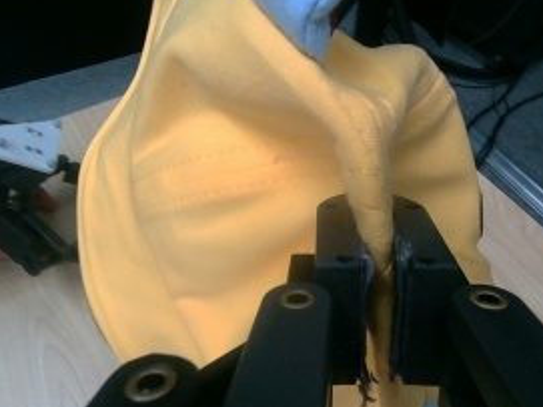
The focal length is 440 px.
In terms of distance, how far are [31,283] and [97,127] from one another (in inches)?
8.18

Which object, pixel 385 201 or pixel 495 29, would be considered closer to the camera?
pixel 385 201

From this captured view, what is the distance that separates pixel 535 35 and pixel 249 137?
180.4 centimetres

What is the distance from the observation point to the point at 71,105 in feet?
4.378

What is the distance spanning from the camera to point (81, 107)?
4.365 ft

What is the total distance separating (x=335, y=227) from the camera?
0.299 ft

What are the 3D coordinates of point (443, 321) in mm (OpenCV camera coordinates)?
(31, 21, 74)

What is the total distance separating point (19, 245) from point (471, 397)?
15.49 inches

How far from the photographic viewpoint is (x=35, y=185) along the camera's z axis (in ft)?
1.327

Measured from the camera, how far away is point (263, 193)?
0.131m

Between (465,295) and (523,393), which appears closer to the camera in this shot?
(523,393)

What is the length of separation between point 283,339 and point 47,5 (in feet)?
4.755

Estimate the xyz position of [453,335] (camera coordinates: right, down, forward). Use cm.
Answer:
(3.0, 2.2, 6.7)

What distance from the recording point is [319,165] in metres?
0.124

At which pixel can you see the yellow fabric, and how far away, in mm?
(221, 173), 137 mm

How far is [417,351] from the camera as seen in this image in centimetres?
7.8

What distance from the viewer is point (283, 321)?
6.6cm
